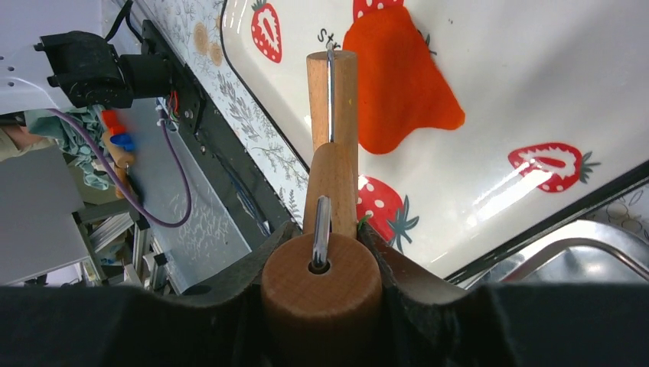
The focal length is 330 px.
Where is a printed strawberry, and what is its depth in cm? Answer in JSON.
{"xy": [555, 158], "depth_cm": 19.3}
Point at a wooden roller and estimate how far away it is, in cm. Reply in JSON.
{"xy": [321, 303], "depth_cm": 7.8}
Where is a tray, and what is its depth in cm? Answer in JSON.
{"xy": [542, 60], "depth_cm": 18.5}
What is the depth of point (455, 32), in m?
0.21
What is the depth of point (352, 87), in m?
0.20
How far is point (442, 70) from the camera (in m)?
0.23
